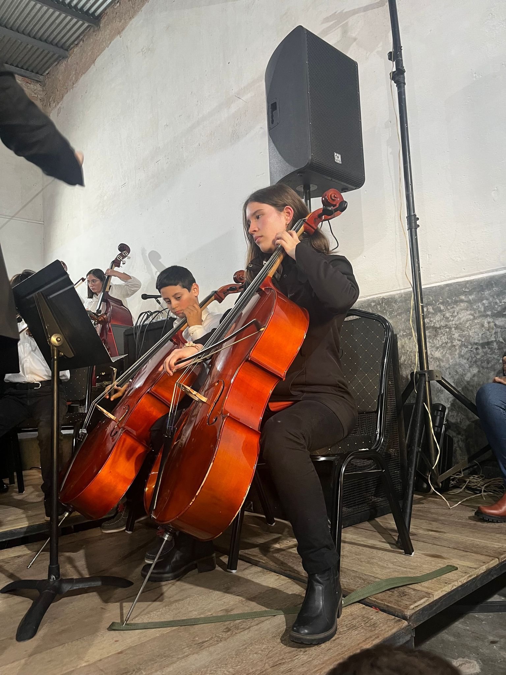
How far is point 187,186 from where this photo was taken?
423 cm

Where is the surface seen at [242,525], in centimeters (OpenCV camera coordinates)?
(-4, 74, 200)

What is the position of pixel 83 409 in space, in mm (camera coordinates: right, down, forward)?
(-933, 394, 2807)

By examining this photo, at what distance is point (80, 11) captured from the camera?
5469 millimetres

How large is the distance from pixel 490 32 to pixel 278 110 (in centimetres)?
100

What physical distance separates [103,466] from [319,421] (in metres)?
0.63

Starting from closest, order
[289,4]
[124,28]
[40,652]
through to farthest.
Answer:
[40,652] < [289,4] < [124,28]

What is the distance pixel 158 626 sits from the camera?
1148 mm

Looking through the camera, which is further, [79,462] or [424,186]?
[424,186]

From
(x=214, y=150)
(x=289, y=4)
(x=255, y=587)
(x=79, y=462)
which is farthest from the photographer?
(x=214, y=150)

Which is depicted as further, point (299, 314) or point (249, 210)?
point (249, 210)

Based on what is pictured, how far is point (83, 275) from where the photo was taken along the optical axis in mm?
5879

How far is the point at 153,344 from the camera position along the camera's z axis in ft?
10.1

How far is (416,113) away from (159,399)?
6.49 ft

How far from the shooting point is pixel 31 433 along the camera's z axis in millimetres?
4398

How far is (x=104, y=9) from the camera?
5469 millimetres

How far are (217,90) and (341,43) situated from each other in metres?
1.28

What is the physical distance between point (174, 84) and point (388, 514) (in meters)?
3.93

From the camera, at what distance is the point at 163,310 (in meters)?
4.14

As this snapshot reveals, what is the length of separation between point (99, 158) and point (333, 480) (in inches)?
206

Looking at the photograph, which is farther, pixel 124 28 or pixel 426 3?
pixel 124 28

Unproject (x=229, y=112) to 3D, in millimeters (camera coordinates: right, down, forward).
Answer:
(-175, -1677, 3805)

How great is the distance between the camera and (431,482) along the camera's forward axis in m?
2.15
